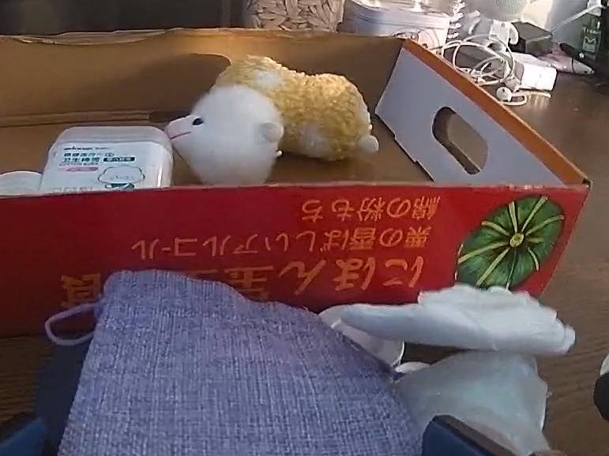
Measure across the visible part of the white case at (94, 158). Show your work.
Real span ~ 6.3 cm
Edges: (46, 161), (172, 154)
Apparent span = sqrt((172 - 46)**2 + (161 - 154)**2) = 126 px
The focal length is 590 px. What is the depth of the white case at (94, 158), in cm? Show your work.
Distance from the camera = focal length * real span / apparent span = 590 * 6.3 / 126 = 29.5 cm
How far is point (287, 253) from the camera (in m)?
0.23
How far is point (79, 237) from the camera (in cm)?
21.2
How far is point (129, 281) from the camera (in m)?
0.22
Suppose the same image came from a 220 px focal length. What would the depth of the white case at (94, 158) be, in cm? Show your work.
Distance from the camera = focal length * real span / apparent span = 220 * 6.3 / 126 = 11.0 cm
